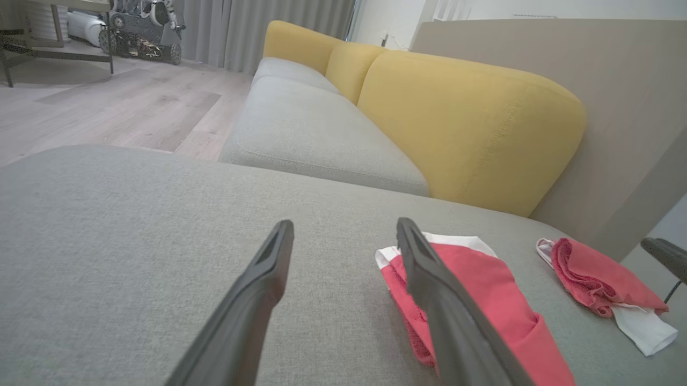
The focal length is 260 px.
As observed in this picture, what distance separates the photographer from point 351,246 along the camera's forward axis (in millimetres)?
313

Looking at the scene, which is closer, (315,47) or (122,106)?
(122,106)

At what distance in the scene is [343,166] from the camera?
65.2 centimetres

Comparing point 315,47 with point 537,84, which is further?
point 315,47

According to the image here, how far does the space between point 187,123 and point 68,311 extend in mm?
1572

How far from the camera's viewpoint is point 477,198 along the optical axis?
0.72 meters

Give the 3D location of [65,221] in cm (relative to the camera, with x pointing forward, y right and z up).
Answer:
(23.6, -26.3, -1.6)

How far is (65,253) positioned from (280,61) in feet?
8.06

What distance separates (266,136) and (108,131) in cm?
102.1

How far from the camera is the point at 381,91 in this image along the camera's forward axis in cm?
127.3

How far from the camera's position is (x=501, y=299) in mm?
245

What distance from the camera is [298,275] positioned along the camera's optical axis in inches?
10.05

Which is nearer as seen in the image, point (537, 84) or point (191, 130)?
point (537, 84)

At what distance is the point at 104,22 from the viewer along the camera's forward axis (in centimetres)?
225.8

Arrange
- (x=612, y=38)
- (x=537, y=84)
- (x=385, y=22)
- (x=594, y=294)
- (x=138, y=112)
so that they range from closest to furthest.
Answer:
(x=594, y=294), (x=537, y=84), (x=612, y=38), (x=138, y=112), (x=385, y=22)

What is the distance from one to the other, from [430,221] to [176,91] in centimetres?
219.5

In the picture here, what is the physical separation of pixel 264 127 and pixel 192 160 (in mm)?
289

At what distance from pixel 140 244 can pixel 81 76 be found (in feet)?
7.28

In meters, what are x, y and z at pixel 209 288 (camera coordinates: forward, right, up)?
(0.218, -0.113, -0.070)

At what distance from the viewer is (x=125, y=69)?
2.02m

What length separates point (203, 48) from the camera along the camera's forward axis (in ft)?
10.10

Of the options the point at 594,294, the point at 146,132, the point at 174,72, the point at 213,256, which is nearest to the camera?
the point at 213,256

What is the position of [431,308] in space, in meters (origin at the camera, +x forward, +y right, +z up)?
(0.075, 0.025, -0.030)
